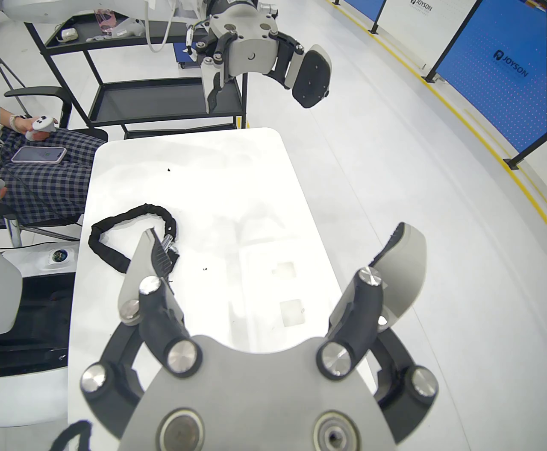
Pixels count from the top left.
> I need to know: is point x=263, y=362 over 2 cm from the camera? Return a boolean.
true
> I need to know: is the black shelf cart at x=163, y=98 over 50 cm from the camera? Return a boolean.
true
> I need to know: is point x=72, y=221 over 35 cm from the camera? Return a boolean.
true
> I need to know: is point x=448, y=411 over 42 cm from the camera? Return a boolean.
true
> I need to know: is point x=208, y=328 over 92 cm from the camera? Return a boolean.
false
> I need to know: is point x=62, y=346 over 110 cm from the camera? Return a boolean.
false
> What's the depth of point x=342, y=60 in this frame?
Roughly 264.7 cm from the viewpoint.
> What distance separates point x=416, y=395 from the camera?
Its depth is about 6.3 cm.
